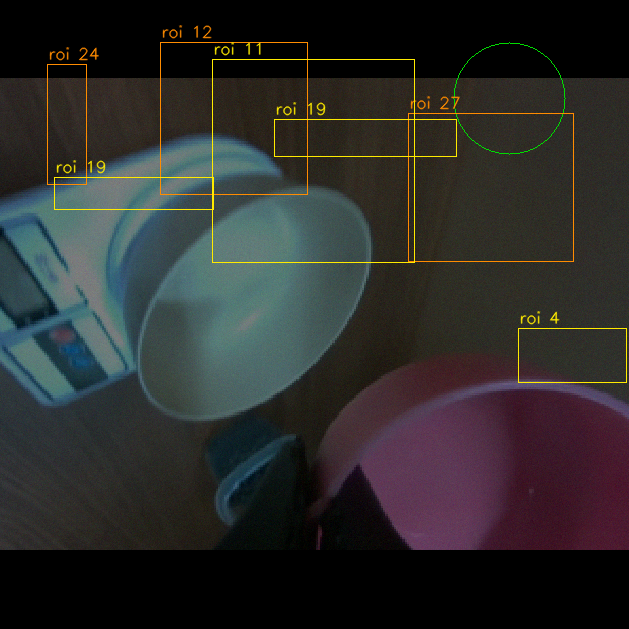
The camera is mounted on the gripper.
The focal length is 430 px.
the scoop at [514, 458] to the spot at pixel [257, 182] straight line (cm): 17.4
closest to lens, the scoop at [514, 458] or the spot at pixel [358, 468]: spot at pixel [358, 468]
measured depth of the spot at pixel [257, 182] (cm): 22.1
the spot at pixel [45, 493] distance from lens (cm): 37.8
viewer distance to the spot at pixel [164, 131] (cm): 25.9
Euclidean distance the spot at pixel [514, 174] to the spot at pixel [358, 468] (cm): 45.7
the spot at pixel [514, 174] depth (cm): 44.8
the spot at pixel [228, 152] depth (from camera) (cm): 26.2
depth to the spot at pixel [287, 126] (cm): 31.4
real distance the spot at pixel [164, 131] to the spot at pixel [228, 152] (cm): 4.1
